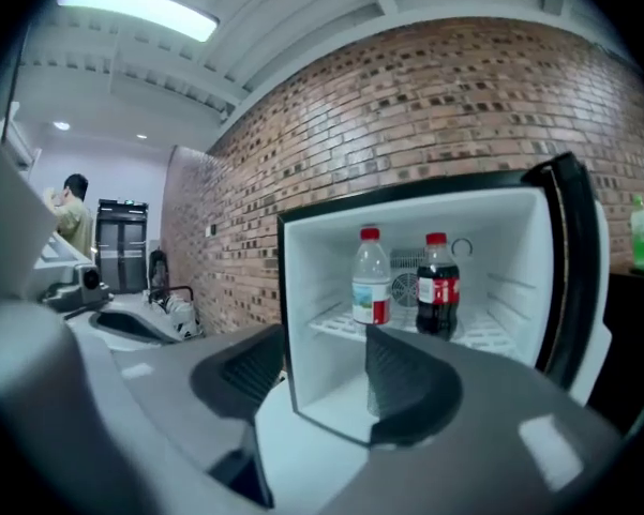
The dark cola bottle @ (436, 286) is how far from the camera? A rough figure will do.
The dark cola bottle @ (436, 286) lies at roughly 182 mm from the camera.
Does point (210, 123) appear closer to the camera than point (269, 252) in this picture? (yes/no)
no
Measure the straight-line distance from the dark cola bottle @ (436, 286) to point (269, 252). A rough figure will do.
Between the dark cola bottle @ (436, 286) and point (269, 252), the distance is 836 mm.
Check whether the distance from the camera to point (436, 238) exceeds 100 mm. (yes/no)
yes
